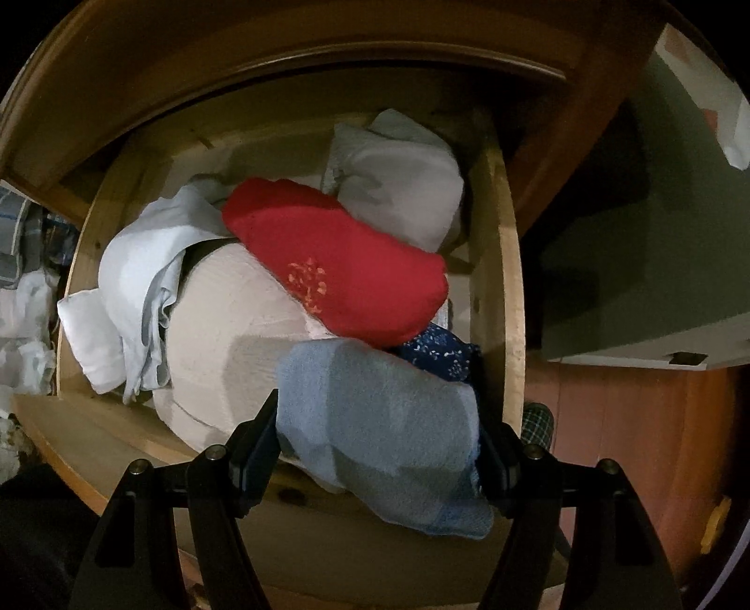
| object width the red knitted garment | 45 millimeters. |
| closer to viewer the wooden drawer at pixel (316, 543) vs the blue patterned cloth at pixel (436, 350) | The wooden drawer. |
